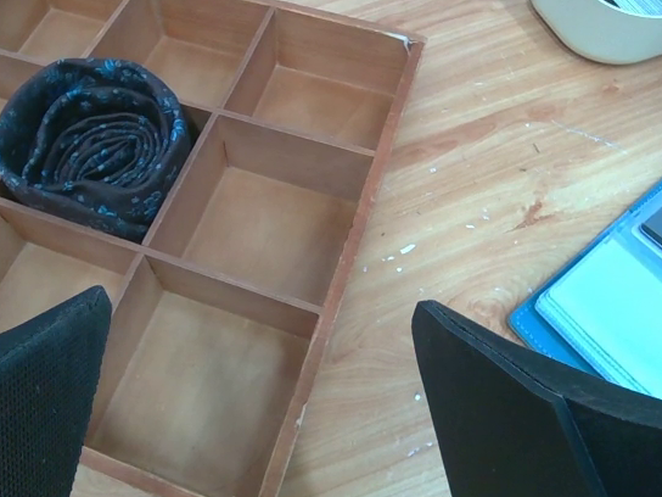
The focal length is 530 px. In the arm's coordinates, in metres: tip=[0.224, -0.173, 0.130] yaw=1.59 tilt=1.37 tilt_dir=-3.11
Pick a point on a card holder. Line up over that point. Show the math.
Card holder: pixel (646, 316)
Where the gripper would land: (270, 397)
Error right in the image ≈ 0.183 m
Error up in the image ≈ 0.039 m
Image right, in the arm's axes = (cos(yaw), sin(yaw)) = (cos(1.59), sin(1.59)) = (-0.019, 1.000)
Image up, in the arm's axes = (-sin(yaw), cos(yaw)) = (-1.000, -0.019)
Move = error right × image right + error up × image up = 0.183 × (-0.019, 1.000) + 0.039 × (-1.000, -0.019) = (-0.042, 0.182) m
Goal = tip + move = (0.224, -0.173) + (-0.042, 0.182) = (0.182, 0.009) m
Distance to move = √((-0.042)² + 0.182²) = 0.187 m
Already lined up (within 0.02 m)? 0.187 ≥ 0.02, so no
